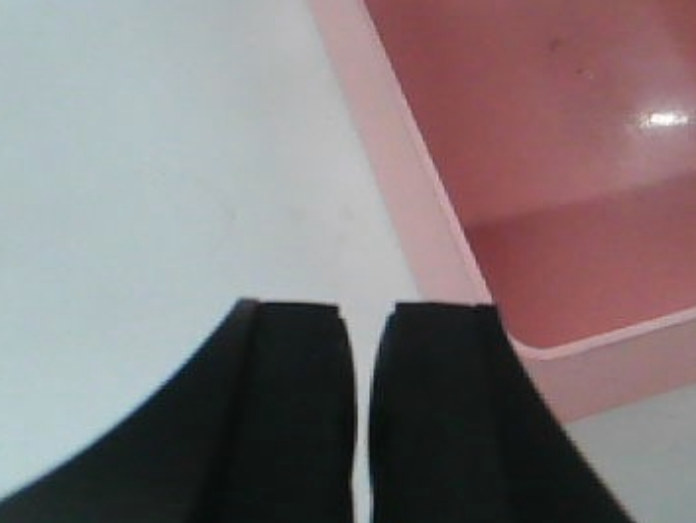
How far is the pink box near [626, 109] from me, looking through this camera? (Unit: cm)
Answer: approx. 41.8 centimetres
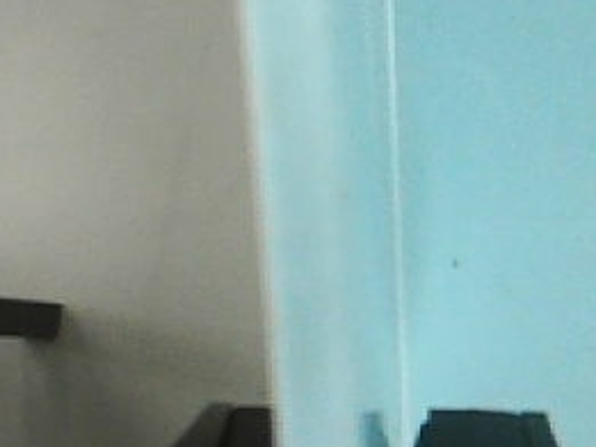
How far is the surface at [462, 179] from me, looking through this camera? (Unit: cm)
Answer: approx. 24.3 centimetres
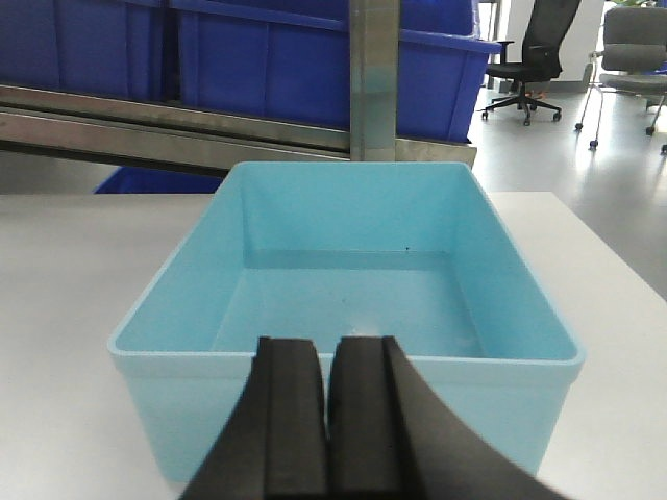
How far is the surface at [579, 231] from me, looking through this camera? (Unit: cm)
Answer: approx. 61.8 centimetres
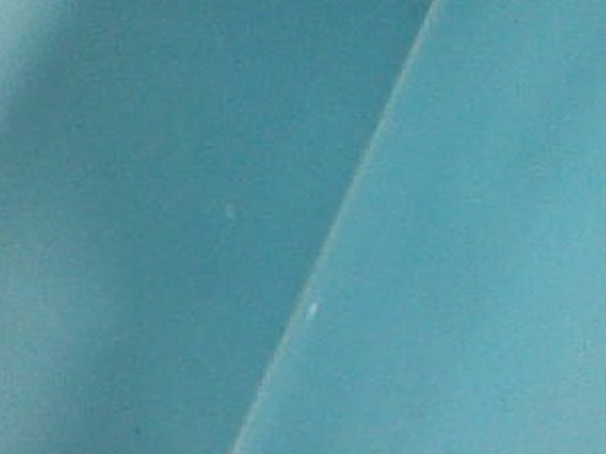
How far is the wall near [507, 429] from me, looking through this camera? (Unit: cm)
Answer: approx. 7.6 centimetres
